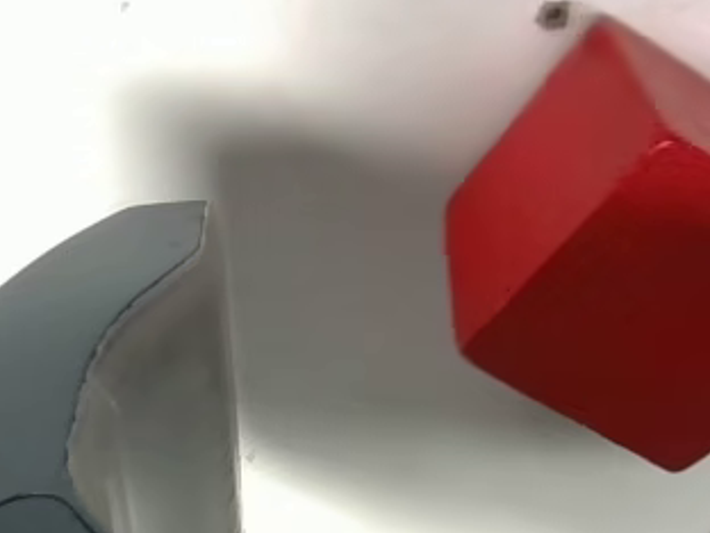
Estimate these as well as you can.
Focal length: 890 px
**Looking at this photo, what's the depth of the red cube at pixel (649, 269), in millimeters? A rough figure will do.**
~112 millimetres

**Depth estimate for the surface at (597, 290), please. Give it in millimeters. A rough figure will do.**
~115 millimetres

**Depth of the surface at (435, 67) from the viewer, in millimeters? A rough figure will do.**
~143 millimetres

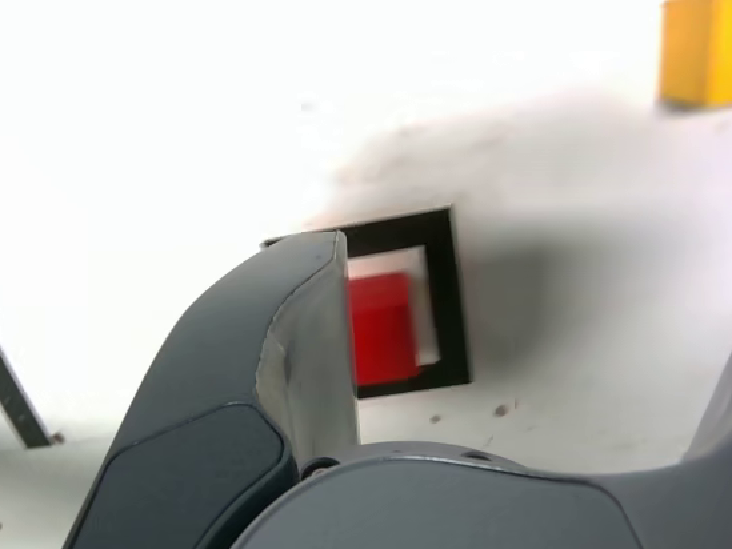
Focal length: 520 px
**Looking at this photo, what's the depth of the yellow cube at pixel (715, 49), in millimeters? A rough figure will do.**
~198 millimetres

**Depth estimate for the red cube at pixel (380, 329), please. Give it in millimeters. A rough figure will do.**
~237 millimetres

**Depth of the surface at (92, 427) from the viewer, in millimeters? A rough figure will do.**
~314 millimetres

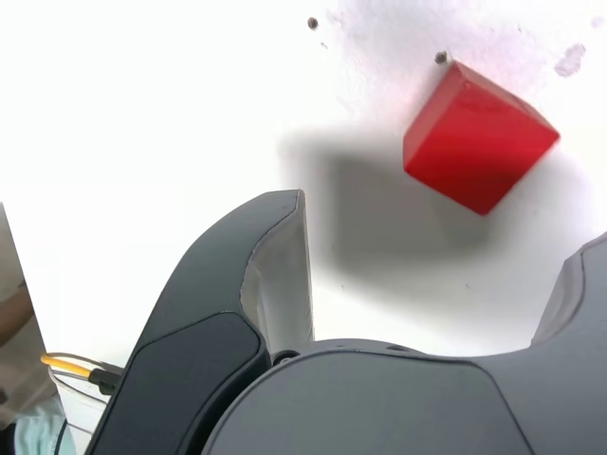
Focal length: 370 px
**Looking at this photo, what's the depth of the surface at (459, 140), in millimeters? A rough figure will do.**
~137 millimetres

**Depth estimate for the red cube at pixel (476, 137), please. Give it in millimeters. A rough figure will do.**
~135 millimetres

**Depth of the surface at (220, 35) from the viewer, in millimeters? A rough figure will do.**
~175 millimetres

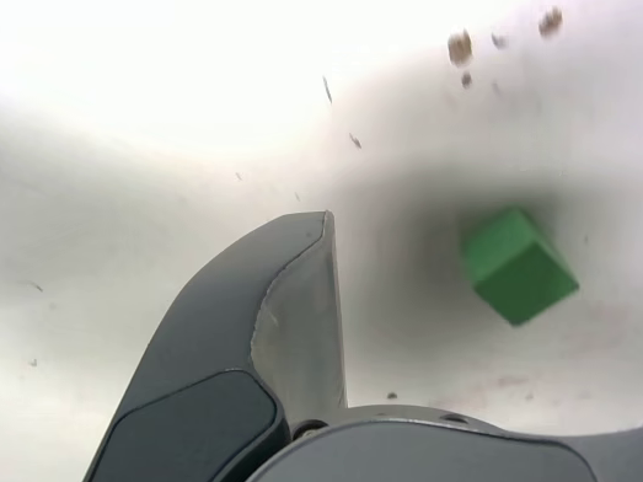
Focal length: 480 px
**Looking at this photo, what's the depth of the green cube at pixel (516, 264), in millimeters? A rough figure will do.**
~235 millimetres

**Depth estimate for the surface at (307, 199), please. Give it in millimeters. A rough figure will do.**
~267 millimetres

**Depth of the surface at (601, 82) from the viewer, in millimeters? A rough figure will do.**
~226 millimetres

